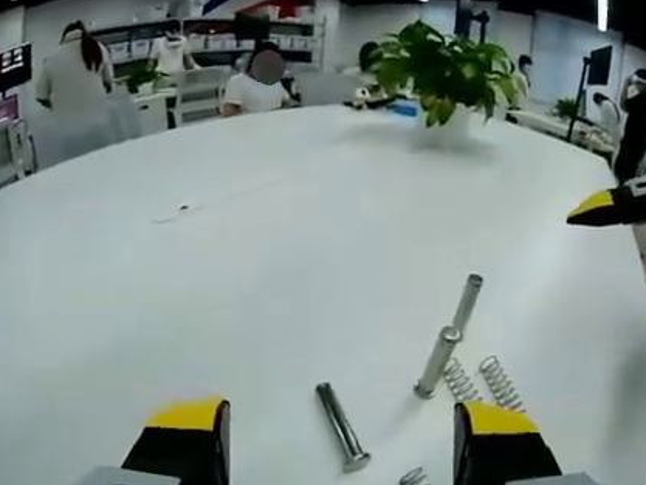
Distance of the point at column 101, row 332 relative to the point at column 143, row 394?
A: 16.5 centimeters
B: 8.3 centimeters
B
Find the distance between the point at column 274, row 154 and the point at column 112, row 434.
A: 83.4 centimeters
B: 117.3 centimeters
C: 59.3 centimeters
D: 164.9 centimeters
C
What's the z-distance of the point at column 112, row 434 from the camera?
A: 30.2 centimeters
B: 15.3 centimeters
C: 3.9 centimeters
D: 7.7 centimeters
B
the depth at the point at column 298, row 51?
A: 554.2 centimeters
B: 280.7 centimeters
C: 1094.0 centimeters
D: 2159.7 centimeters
A
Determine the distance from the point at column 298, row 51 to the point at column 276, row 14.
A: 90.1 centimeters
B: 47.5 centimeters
A
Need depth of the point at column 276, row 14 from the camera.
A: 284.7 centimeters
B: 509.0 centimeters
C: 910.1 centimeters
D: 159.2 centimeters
B
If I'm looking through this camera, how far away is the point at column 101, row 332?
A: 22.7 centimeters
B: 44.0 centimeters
A
